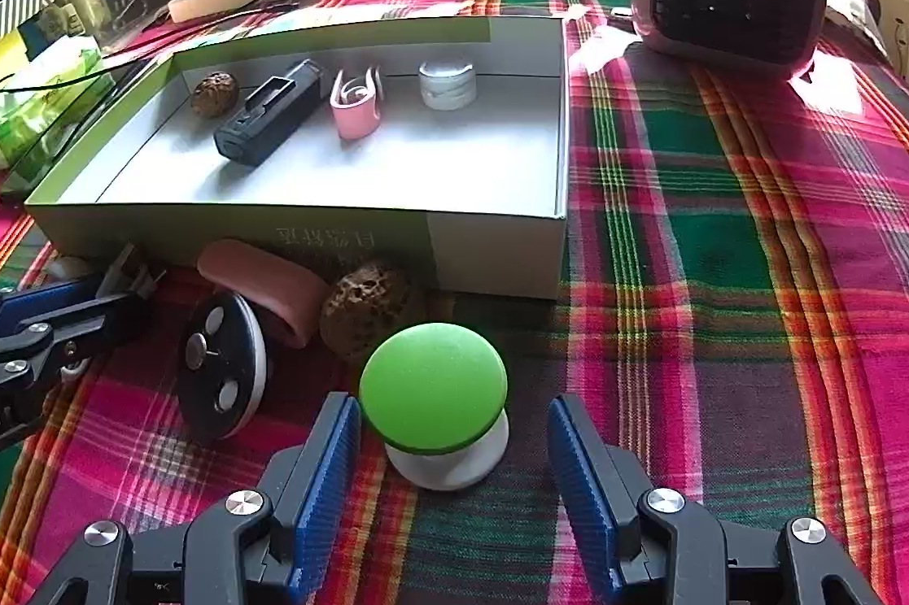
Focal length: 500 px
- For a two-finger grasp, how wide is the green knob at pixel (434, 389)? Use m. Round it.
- 0.03 m
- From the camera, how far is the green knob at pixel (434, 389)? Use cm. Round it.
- 11 cm
